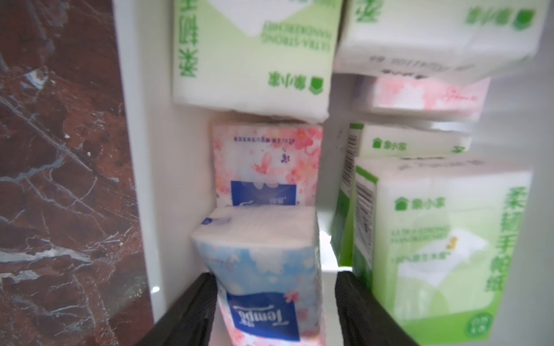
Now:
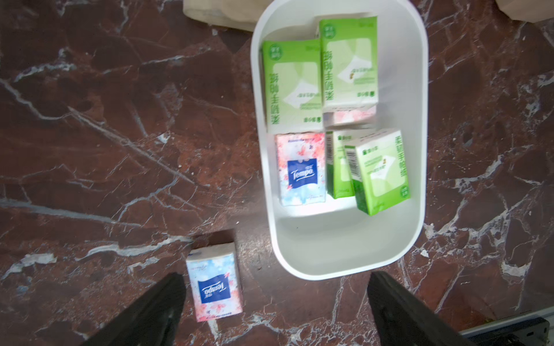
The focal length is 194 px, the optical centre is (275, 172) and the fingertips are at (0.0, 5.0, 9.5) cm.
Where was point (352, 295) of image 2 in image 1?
out of view
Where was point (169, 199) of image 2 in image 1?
[51, 188]
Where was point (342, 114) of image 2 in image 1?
[397, 84]
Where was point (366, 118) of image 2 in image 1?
[458, 108]
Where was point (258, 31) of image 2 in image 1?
out of view
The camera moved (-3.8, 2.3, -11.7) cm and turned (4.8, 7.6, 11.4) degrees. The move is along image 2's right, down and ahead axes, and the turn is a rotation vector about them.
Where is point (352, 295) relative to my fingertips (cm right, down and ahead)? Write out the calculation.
Match in image 1: out of view, so can't triangulate
Depth by eye ≈ 28.4 cm
Right of the camera ≈ 11.3 cm
Down from the camera ≈ 16.9 cm
Offset = (right, down, depth) − fingertips = (11.3, 16.9, 28.4) − (0.0, 5.0, 9.5) = (11.3, 11.9, 18.9) cm
Between the fingers? no
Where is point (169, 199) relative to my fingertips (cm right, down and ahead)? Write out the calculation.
Match in image 1: (51, 188)
Lens distortion: small
With the camera's turn undone = (51, 188) rotated by (-4.8, -7.6, -11.4) degrees = (-15, 266)
Shift in x = -15 − 169 = -184 px
Pixels from centre = -15 − 275 = -290 px
Depth = (focal length × move right − pixels from centre × move ahead) ÷ shift = (194 × (-3.8) − (-290) × (-11.7)) ÷ (-184) = (-737.2 − 3393) ÷ (-184) = -4130.2 ÷ (-184) = 22.4 cm
Right of the camera ≈ -12.2 cm
Down from the camera ≈ 2.9 cm
Offset = (right, down, depth) − fingertips = (-12.2, 2.9, 22.4) − (0.0, 5.0, 9.5) = (-12.2, -2.1, 12.9) cm
Between the fingers? no
